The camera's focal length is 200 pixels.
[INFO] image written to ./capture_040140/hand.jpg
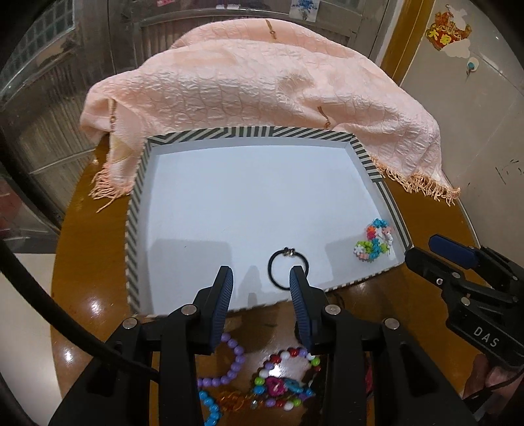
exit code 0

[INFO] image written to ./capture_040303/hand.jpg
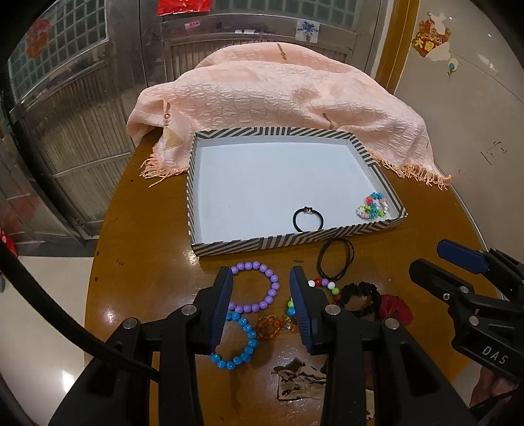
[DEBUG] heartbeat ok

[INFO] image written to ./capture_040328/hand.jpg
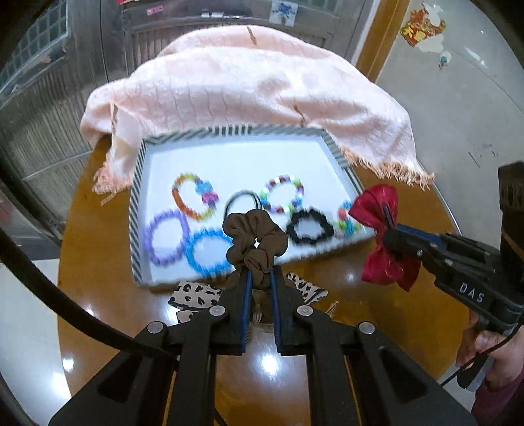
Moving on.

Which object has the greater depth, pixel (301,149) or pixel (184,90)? pixel (301,149)
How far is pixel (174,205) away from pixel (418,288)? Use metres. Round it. 0.42 metres
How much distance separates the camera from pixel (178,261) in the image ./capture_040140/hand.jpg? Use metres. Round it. 0.20 metres
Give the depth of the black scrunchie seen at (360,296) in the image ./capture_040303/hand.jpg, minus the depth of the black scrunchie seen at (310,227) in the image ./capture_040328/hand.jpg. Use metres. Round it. -0.05 metres
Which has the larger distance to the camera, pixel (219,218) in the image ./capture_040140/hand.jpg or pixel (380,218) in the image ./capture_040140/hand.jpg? pixel (380,218) in the image ./capture_040140/hand.jpg
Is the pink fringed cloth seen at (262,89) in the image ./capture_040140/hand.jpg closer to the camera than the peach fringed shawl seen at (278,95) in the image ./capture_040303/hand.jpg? yes
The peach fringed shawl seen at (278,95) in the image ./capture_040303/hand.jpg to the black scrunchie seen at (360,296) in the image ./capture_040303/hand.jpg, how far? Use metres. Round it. 0.37 metres
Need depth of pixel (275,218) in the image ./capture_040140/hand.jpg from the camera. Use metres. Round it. 0.24 metres
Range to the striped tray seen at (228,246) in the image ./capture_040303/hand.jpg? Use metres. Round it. 0.23 metres
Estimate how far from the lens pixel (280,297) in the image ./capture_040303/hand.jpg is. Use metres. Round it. 0.22 metres
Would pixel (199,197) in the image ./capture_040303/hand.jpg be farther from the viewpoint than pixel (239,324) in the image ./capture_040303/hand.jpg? yes
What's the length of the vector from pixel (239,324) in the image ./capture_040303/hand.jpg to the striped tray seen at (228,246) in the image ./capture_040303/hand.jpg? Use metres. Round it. 0.09 metres
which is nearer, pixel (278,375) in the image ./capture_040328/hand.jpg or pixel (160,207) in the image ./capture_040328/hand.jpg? pixel (278,375) in the image ./capture_040328/hand.jpg
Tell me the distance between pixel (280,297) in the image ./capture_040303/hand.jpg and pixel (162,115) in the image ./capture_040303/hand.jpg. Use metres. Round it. 0.36 metres
